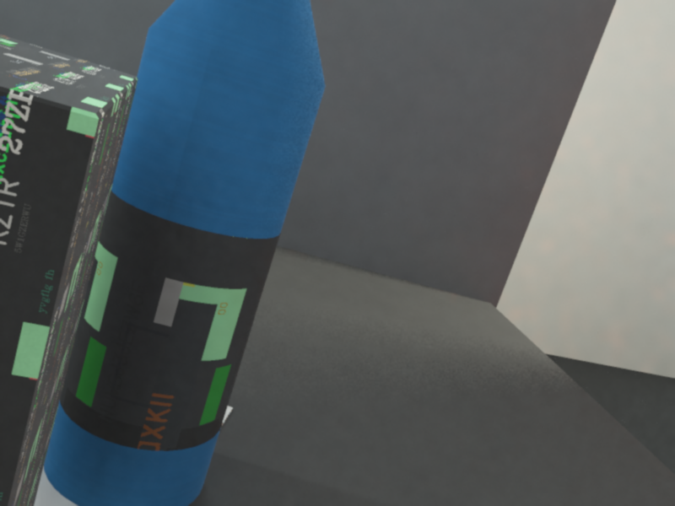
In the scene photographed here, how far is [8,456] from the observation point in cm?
15.0

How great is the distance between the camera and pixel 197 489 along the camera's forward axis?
0.367 m

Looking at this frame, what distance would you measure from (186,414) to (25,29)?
72.2 cm

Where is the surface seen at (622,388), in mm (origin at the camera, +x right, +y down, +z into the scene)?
(1459, 694, 3447)

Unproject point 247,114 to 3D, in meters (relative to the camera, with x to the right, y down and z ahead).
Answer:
(-0.039, -0.061, 0.295)

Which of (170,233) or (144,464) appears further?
(144,464)

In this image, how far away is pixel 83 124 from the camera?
0.134 meters

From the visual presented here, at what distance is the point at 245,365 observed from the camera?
56.1cm

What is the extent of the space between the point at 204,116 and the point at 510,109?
779mm

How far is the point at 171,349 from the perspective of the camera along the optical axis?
31.8 cm

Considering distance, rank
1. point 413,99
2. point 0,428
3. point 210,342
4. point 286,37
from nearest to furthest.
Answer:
point 0,428, point 286,37, point 210,342, point 413,99

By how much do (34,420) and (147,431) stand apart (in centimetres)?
16.4

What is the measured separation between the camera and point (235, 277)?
0.321m

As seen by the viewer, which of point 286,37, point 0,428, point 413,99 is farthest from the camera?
point 413,99

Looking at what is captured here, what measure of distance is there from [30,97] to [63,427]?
0.253 m

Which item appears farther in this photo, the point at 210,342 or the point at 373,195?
the point at 373,195

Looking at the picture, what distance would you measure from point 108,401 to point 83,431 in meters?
0.023

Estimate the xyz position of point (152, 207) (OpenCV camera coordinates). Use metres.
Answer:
(-0.083, -0.021, 0.303)

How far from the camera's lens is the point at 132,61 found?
0.893 meters

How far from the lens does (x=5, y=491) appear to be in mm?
152

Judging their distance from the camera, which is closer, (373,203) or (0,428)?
(0,428)

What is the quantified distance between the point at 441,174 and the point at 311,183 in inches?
7.67

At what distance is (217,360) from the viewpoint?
13.14 inches
